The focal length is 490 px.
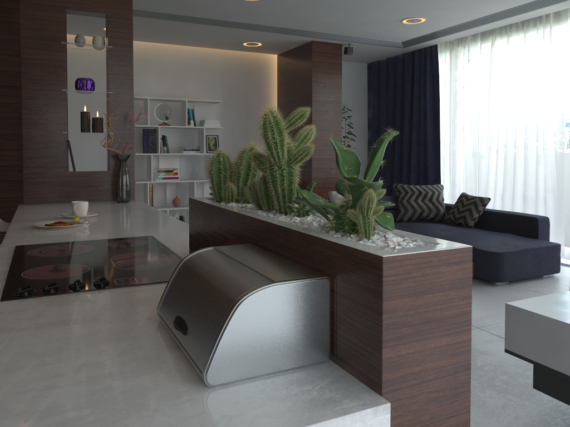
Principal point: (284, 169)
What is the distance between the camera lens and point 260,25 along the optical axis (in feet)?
18.1

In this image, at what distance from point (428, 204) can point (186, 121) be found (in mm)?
3227

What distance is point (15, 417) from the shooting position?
652mm

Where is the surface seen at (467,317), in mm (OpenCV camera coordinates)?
(290, 234, 780)

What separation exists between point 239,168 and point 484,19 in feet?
15.5

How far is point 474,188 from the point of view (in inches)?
241

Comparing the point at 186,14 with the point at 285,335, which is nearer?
the point at 285,335

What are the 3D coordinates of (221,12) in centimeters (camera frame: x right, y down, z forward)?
(-65, -161, 504)

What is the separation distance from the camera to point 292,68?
6.80 meters

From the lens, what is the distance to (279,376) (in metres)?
0.77

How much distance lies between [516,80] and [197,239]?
5.09 m

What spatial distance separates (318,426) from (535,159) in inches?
215

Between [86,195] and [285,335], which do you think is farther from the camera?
[86,195]

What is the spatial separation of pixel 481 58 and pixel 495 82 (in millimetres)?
393

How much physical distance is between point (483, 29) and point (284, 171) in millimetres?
5377

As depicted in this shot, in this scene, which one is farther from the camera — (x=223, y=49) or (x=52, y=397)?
(x=223, y=49)

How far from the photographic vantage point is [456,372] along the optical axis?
0.77 meters

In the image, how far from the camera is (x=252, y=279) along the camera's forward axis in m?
0.81

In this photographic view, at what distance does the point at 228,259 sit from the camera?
37.8 inches

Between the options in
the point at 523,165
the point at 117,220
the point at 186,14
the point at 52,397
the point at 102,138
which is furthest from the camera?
the point at 102,138

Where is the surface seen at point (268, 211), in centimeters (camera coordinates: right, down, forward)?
(-4, 11, 124)

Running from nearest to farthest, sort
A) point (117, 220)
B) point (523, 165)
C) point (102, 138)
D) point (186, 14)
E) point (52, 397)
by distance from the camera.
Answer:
point (52, 397) → point (117, 220) → point (186, 14) → point (523, 165) → point (102, 138)

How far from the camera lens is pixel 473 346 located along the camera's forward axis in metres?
2.82
